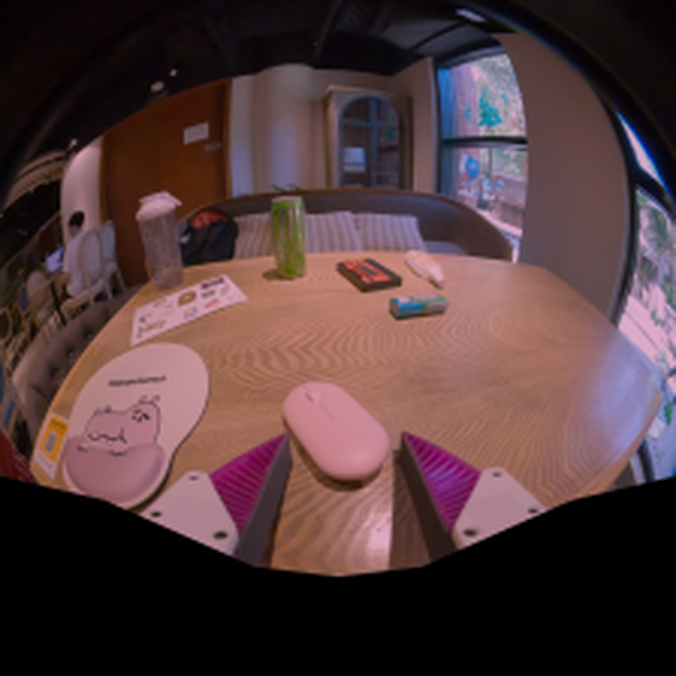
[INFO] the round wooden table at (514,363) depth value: 27 cm
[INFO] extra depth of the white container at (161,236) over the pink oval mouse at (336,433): 23 cm
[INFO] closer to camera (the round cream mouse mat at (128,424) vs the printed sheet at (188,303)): the round cream mouse mat
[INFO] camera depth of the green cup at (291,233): 43 cm
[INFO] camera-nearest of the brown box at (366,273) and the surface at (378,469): the surface at (378,469)
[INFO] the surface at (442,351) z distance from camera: 30 cm
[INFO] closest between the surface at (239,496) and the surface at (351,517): the surface at (239,496)
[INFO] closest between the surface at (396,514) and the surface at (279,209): the surface at (396,514)
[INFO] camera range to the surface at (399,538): 13 cm
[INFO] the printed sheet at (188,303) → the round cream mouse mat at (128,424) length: 27 cm
